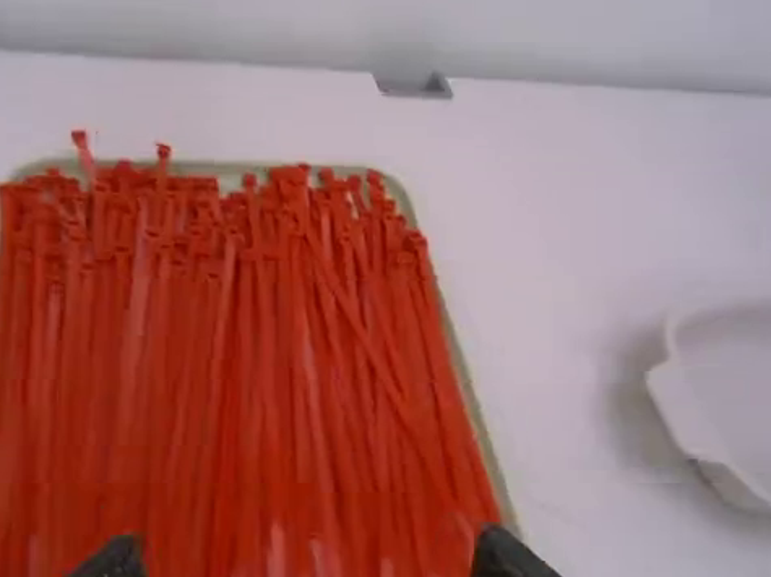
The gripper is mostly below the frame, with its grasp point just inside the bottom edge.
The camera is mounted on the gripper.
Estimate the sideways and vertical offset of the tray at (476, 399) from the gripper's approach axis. right by 97 millimeters and down by 121 millimeters
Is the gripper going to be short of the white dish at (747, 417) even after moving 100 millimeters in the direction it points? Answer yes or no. yes
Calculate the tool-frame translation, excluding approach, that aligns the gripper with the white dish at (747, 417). right by 281 millimeters and down by 151 millimeters
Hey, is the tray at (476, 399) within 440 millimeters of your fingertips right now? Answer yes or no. yes
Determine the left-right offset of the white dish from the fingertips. right by 281 millimeters
